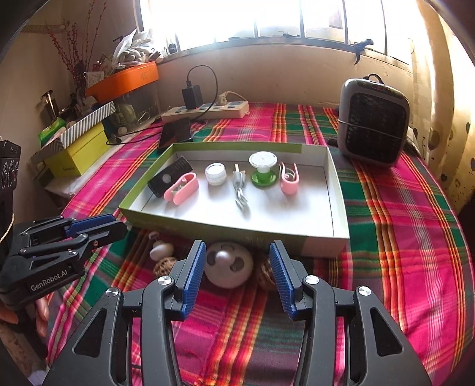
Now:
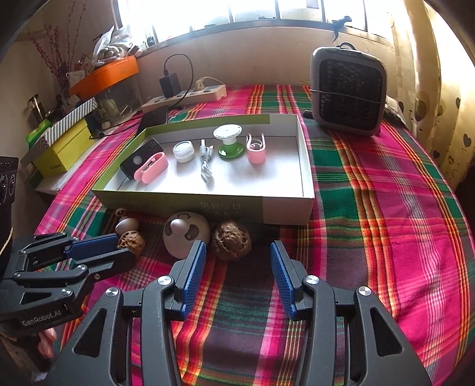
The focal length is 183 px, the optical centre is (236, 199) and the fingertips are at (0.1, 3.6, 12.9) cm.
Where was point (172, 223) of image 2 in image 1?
[218, 255]
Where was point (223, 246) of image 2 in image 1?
[269, 279]
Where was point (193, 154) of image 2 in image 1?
[225, 178]
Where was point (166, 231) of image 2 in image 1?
[208, 261]
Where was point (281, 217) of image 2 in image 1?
[317, 252]
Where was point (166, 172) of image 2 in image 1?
[198, 194]
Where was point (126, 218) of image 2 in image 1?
[162, 244]
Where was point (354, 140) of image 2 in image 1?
[375, 172]
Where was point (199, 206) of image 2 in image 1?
[237, 235]
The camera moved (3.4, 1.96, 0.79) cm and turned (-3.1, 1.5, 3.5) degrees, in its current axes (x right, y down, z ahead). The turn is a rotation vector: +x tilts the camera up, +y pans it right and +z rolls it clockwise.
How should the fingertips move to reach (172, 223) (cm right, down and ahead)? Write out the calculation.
Same point in image 1: (218, 255)
Lens distortion: small
Without the rotation = (218, 255) rotated by (3.1, -1.5, -3.5) degrees = (217, 246)
Parallax in x = 217 - 172 = 45 px
Pixels from centre = 217 - 236 = -19 px
Depth = (focal length · move right - pixels from centre · move ahead) / parallax = (183 · 3.4 - (-19) · 0.79) / 45 = (622.2 - (-15.01)) / 45 = 637.21 / 45 = 14.2 cm
Right of the camera ≈ -5.2 cm
Down from the camera ≈ 2.0 cm
From the fingertips = (right, down, depth) - fingertips = (-5.2, 2.0, 14.2) - (0.1, 3.6, 12.9) = (-5.3, -1.6, 1.3) cm
Between the fingers? no
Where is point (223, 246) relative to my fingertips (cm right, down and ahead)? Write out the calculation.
Same point in image 1: (269, 279)
Lens distortion: too large to triangulate
Estimated depth ≈ 12.1 cm
Right of the camera = (x - centre x) · depth / focal length = (223 - 236) · 12.1 / 183 = -0.9 cm
Down from the camera = (y - centre y) · depth / focal length = (246 - 199) · 12.1 / 183 = 3.1 cm
From the fingertips = (right, down, depth) - fingertips = (-0.9, 3.1, 12.1) - (0.1, 3.6, 12.9) = (-1.0, -0.5, -0.8) cm
Between the fingers? yes
